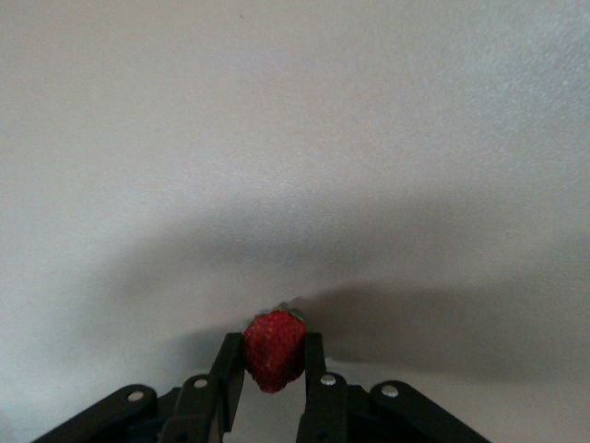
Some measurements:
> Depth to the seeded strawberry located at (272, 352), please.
143 mm
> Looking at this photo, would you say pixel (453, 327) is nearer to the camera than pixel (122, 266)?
yes
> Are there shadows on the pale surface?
Yes, there are.
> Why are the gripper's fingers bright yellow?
The gripper's fingers are black, not yellow.
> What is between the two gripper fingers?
A strawberry is between the two gripper fingers.
